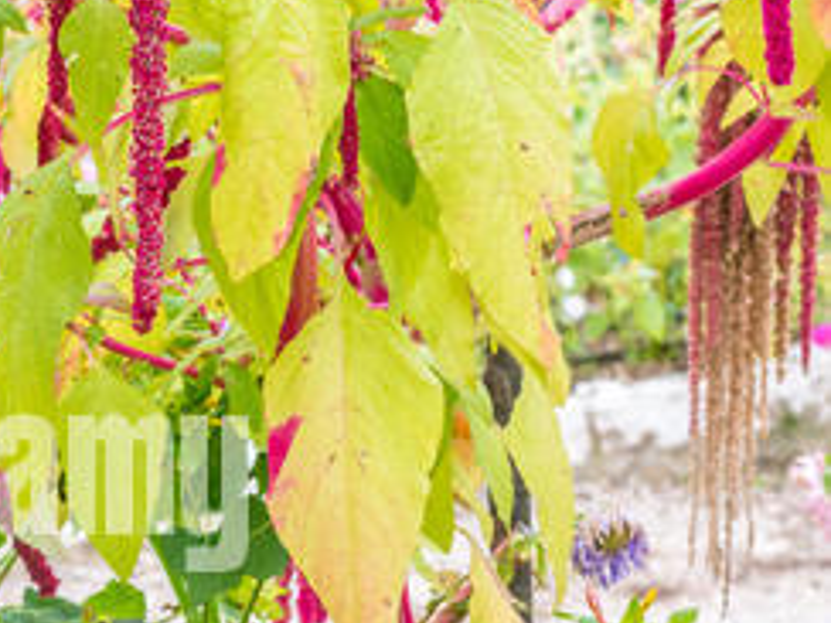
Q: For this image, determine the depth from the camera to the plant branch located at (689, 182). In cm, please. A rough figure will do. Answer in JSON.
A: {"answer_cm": 134}
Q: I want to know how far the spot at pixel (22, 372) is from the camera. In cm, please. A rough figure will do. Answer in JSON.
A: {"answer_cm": 120}
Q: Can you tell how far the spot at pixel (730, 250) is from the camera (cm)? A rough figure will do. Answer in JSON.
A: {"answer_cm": 153}
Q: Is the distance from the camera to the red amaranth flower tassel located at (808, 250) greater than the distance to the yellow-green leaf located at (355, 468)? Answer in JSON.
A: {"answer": true}
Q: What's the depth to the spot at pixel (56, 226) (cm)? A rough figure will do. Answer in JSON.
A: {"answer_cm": 121}
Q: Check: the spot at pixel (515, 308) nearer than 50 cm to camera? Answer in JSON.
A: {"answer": false}
